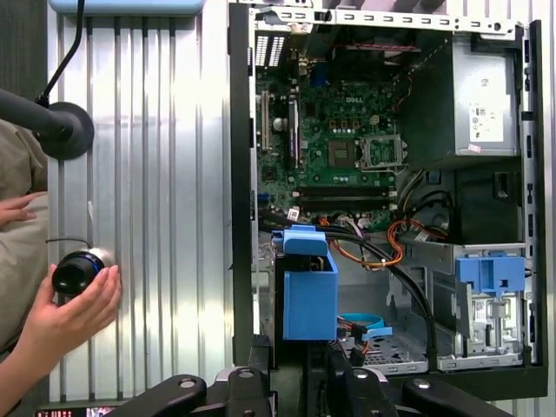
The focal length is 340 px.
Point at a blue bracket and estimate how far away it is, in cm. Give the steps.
Location: (497, 274)
Edge pixels: (490, 256), (490, 294)
Apparent size = 294 - 256 = 38 px
Real size ~ 4.3 cm
Distance = focal length * real size / apparent size = 340 * 4.3 / 38 = 38.5 cm
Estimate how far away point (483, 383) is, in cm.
38.6
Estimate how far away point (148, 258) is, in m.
0.510
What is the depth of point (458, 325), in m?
0.383
